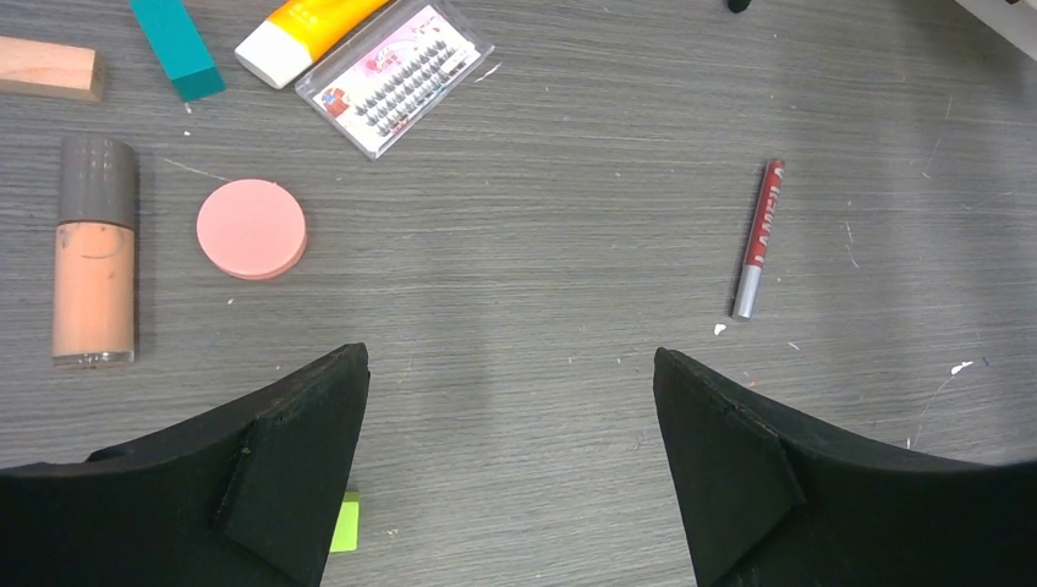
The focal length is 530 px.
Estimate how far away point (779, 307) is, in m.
0.393
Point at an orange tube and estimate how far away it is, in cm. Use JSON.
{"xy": [312, 25], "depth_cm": 31.2}
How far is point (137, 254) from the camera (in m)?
0.284
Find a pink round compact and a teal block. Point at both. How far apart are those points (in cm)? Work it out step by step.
Pink round compact: at (251, 229), depth ≈ 28.7 cm
Teal block: at (177, 49), depth ≈ 28.5 cm
Offset across the image ≈ 10.6 cm
Depth offset = 28.7 - 28.5 = 0.2 cm
Total distance = √(offset across the image² + depth offset²) = √(10.6² + 0.2²) = 10.6 cm
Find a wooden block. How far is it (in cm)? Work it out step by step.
Pixel: (43, 67)
Edges: (48, 95), (54, 43)
Size in the image = √((54 - 48)² + (95 - 43)²) = 52 px
Physical size ≈ 2.8 cm
Depth = focal length × physical size / size in the image = 530 × 2.8 / 52 = 28.5 cm
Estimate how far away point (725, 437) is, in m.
0.099
